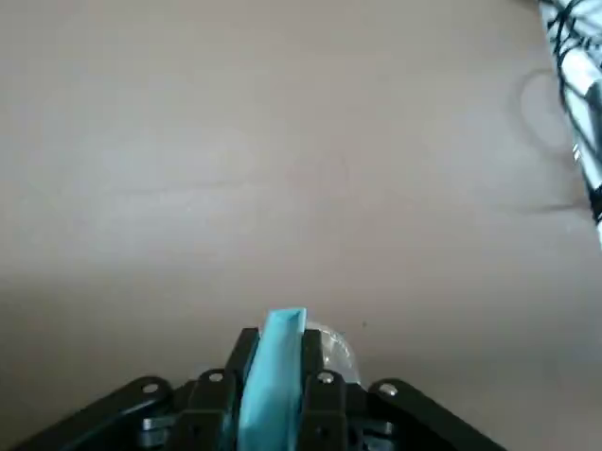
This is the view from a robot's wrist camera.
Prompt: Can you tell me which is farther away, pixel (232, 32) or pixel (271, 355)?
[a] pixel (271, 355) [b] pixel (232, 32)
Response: b

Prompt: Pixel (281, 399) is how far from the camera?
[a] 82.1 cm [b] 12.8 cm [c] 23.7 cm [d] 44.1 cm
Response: b

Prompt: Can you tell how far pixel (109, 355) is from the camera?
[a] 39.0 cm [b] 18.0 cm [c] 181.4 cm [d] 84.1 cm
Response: a

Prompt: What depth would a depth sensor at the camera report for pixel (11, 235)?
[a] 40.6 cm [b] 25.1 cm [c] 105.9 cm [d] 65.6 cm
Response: a

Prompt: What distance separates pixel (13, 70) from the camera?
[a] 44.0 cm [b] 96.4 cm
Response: a

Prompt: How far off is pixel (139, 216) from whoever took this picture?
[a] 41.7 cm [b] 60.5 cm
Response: a

